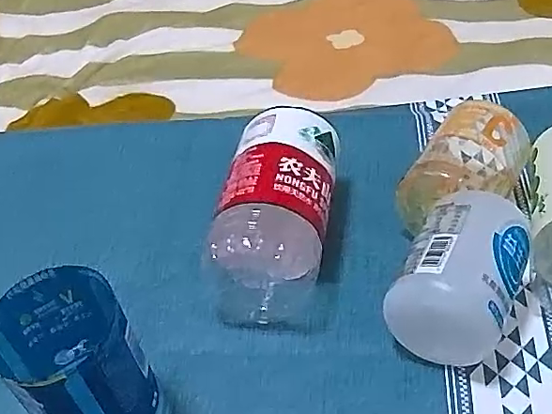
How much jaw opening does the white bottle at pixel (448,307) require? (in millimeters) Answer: 55
